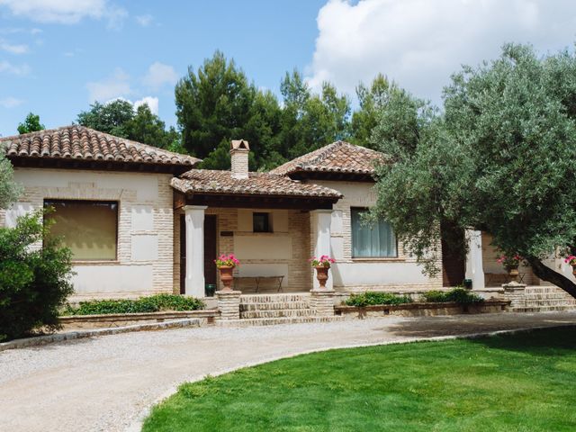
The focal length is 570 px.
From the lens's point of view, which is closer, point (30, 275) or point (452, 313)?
point (30, 275)

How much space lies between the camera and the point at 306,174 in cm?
1783

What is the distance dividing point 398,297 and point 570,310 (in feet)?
19.4

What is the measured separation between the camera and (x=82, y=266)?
15.2 meters

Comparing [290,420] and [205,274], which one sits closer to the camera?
[290,420]

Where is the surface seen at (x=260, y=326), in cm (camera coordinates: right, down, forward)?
(-67, 271, 1398)

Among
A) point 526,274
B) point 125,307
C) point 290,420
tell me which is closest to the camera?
point 290,420

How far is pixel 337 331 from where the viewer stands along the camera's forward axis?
12789 millimetres

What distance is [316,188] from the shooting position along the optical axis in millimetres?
17078

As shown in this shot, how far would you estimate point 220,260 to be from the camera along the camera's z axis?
1449 cm

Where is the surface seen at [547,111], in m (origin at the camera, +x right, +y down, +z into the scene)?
(4.27, -1.72, 9.35)

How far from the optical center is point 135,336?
12.1 m

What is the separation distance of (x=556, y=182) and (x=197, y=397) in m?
6.41

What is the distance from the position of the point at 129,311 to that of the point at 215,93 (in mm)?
19627

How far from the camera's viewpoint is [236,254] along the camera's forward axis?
1789 cm

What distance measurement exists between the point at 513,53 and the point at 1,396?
10159 millimetres

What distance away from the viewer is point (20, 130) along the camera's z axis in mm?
32375

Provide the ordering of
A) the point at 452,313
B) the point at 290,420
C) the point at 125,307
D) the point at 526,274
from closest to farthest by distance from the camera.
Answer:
the point at 290,420
the point at 125,307
the point at 452,313
the point at 526,274

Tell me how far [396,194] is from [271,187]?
18.8 ft

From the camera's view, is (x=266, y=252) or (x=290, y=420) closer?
(x=290, y=420)

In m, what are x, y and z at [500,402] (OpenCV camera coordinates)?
(2.41, 2.12, 6.45)

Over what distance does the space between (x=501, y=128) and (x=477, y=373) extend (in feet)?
13.0

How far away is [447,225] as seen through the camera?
39.6ft
